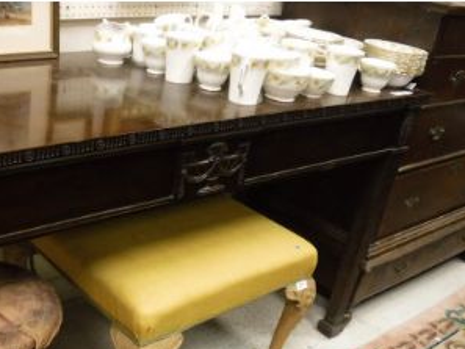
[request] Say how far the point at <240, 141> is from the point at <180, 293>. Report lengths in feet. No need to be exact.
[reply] 1 ft
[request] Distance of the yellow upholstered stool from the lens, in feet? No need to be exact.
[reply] 6 ft
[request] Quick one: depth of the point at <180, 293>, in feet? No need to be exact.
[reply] 6 ft
